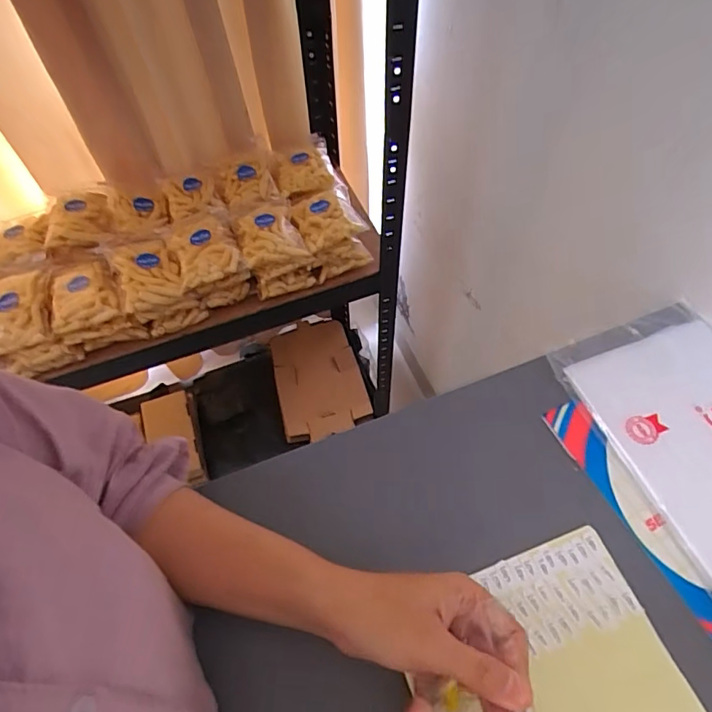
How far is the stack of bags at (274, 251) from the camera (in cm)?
71.7
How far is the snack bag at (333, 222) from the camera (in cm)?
71.4
